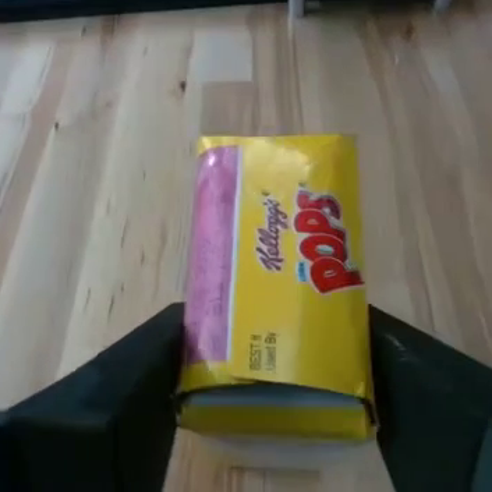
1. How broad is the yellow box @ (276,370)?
Approx. 0.036m
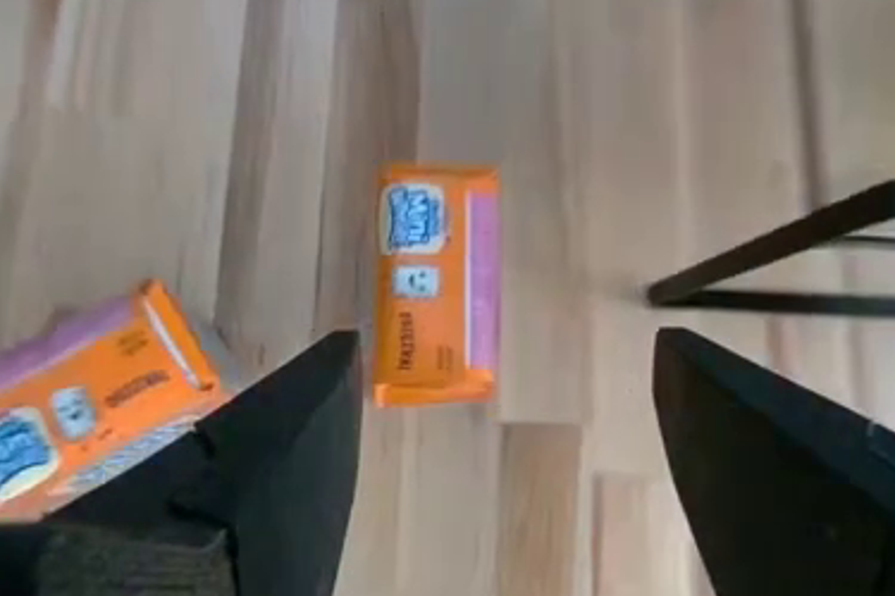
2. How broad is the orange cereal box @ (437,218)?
Approx. 0.038m
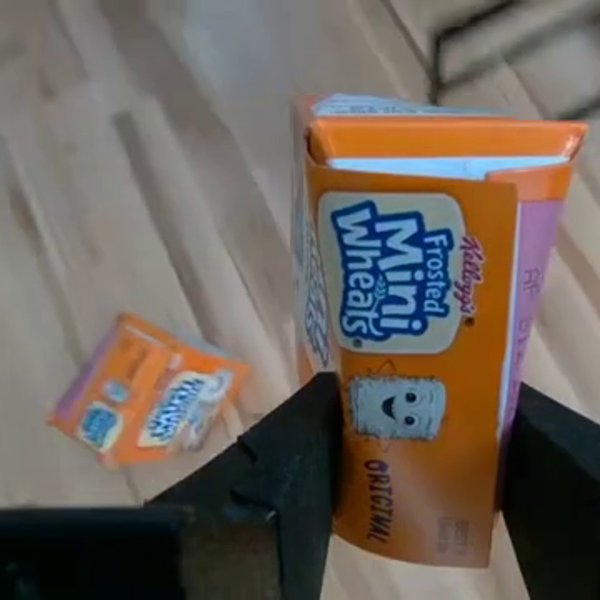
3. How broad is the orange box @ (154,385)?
Approx. 0.073m
